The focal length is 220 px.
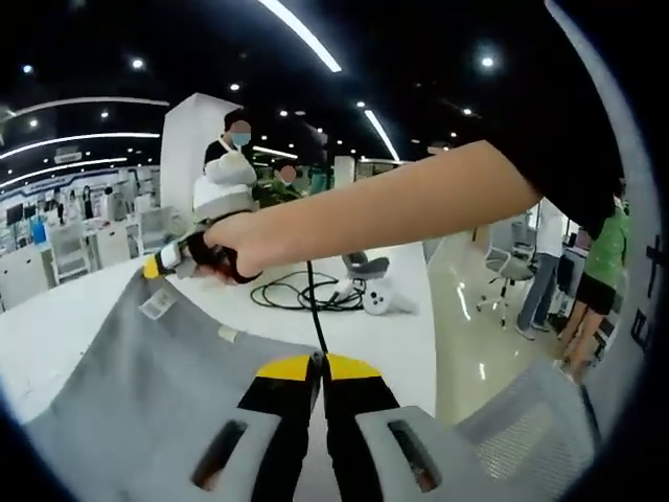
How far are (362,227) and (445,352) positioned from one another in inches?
72.09

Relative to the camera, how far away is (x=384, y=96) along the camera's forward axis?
3.15 meters

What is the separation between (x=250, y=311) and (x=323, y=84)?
3758mm

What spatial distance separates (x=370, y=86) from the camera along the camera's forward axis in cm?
285.4

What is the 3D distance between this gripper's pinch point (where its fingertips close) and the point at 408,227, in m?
0.10

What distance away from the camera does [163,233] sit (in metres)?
2.23

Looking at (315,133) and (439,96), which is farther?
(439,96)

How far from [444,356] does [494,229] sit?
4.842 ft

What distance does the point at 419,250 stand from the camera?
3.682ft

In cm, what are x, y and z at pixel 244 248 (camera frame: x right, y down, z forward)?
(-7.1, -0.5, 18.4)

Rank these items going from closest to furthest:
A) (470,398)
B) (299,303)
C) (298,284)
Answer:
(299,303), (298,284), (470,398)

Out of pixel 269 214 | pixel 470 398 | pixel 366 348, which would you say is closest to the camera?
pixel 269 214

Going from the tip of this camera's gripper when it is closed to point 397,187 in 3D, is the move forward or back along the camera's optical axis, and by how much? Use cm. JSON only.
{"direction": "forward", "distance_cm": 2.5}

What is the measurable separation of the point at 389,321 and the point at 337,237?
377 mm

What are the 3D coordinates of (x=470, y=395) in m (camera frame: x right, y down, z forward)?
(0.974, 0.951, 1.023)

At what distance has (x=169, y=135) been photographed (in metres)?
2.66

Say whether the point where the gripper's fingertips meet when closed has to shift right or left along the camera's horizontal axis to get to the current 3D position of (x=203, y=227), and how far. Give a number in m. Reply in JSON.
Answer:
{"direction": "left", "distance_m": 0.122}

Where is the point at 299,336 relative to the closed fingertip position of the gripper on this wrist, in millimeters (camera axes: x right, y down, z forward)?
(-50, 111, 292)

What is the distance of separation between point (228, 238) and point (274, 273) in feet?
1.80

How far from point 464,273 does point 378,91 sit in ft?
11.13

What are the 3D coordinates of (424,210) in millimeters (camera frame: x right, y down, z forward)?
(71, -31, 147)

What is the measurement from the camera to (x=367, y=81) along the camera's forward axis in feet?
8.88

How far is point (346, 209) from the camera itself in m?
0.16

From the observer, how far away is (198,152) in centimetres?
253.5

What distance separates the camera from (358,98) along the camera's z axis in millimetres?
3306

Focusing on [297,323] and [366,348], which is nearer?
[366,348]

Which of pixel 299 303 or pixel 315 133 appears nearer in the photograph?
pixel 299 303
